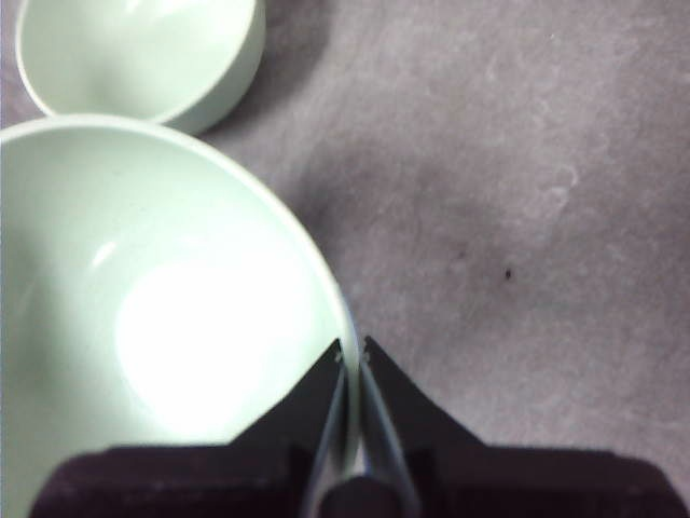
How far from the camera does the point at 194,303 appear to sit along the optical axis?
0.176 m

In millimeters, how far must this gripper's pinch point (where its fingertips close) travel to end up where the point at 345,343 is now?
17

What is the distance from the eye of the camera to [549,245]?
23.8cm

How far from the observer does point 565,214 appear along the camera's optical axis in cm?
23.9

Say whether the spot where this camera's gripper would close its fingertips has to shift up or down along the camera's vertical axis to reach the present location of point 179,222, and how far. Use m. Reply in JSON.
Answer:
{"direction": "up", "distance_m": 0.037}

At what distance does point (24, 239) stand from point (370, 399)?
127 mm

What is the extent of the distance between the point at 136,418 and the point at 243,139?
0.171 m

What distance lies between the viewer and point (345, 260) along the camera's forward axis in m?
0.258

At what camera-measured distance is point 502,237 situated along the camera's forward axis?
0.798ft

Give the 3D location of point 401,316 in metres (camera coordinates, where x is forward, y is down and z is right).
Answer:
(0.247, 0.030, 0.024)

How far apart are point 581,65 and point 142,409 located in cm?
25.5

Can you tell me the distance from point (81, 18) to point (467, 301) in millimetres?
271

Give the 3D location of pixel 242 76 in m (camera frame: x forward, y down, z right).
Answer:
(0.250, -0.093, -0.057)

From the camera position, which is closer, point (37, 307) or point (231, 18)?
point (37, 307)

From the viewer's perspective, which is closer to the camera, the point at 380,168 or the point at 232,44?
the point at 380,168

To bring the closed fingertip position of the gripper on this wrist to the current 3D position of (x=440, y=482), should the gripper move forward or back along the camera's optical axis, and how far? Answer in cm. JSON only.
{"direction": "back", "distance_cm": 7.7}

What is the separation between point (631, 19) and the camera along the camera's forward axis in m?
0.248

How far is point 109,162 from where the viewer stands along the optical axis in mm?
142

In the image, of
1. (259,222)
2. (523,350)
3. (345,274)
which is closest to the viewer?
(259,222)

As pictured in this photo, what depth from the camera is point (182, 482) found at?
0.053m

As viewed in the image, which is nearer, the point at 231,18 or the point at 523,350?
the point at 523,350

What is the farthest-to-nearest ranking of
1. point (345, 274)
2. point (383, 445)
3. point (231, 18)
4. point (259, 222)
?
point (231, 18) → point (345, 274) → point (259, 222) → point (383, 445)

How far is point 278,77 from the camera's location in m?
0.288

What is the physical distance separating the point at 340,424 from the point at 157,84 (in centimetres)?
27.0

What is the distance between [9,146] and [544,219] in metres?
0.216

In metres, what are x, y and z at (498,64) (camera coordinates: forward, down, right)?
(0.259, -0.103, 0.077)

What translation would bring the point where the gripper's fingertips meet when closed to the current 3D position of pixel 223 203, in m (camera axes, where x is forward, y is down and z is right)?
(0.014, -0.042, -0.039)
